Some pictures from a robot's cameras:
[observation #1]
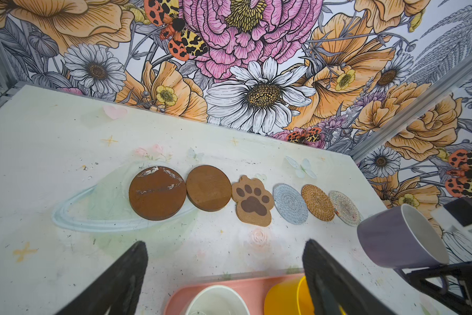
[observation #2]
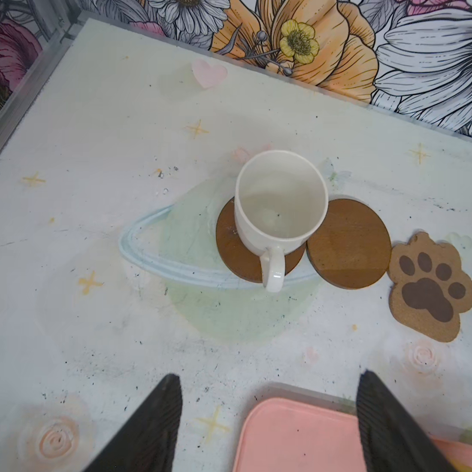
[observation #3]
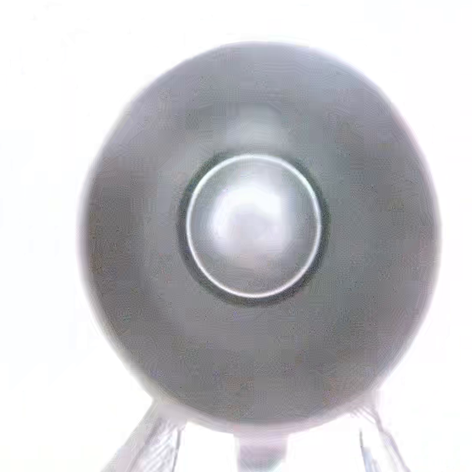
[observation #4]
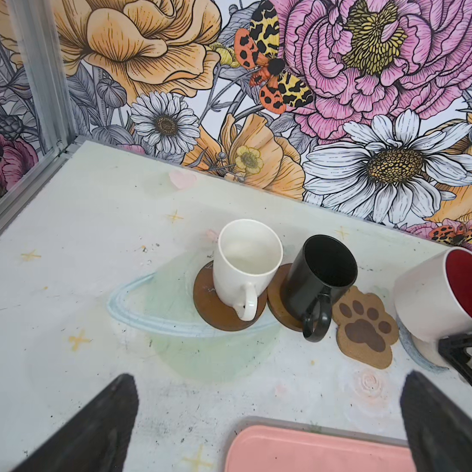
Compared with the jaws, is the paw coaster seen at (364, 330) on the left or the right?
right
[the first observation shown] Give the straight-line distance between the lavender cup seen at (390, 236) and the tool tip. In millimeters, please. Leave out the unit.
349
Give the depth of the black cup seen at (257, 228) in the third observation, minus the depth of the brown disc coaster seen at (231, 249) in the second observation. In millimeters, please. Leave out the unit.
-181
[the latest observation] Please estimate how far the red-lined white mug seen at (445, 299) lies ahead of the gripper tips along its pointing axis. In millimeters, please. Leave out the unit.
165
